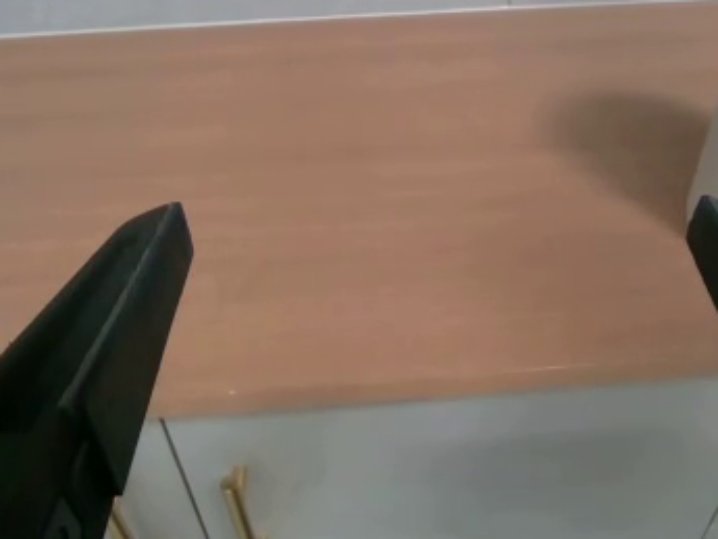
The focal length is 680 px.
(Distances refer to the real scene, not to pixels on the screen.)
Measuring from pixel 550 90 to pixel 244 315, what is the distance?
16.27 inches

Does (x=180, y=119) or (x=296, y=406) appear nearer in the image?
(x=296, y=406)

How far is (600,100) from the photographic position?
0.647 metres

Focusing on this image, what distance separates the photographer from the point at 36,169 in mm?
579

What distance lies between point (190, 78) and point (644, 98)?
0.469 metres

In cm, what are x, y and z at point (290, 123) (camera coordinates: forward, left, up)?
(62.7, 6.4, 13.6)

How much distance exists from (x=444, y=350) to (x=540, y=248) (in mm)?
123

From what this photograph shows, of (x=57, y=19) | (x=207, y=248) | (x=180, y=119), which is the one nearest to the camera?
(x=207, y=248)

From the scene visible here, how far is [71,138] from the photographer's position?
619 mm

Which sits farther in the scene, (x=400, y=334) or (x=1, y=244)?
(x=1, y=244)

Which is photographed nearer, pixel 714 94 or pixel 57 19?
pixel 714 94

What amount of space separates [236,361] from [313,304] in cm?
6.4

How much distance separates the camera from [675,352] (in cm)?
39.1

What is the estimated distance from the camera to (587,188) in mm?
529

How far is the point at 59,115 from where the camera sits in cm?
65.6

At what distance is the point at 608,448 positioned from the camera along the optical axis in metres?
0.452

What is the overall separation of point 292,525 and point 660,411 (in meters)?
0.269

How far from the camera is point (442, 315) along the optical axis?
0.425 metres

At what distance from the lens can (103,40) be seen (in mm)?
807

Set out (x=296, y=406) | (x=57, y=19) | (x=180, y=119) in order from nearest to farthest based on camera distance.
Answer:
(x=296, y=406) < (x=180, y=119) < (x=57, y=19)

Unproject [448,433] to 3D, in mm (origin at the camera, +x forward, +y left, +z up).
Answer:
(423, -56, -104)

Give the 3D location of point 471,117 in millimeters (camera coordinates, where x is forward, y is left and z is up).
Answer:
(628, -106, 144)

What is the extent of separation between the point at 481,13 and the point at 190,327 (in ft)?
2.022
